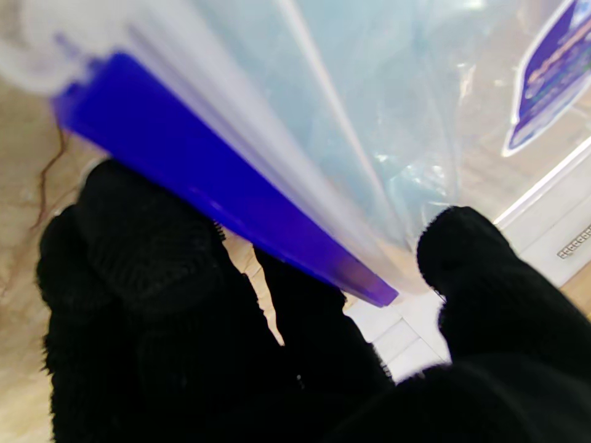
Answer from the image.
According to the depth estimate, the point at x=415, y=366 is 38.2 centimetres from the camera.
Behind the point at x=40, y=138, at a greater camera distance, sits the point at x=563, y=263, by 31.4 centimetres.
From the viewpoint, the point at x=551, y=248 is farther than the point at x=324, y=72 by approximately 30.6 centimetres.
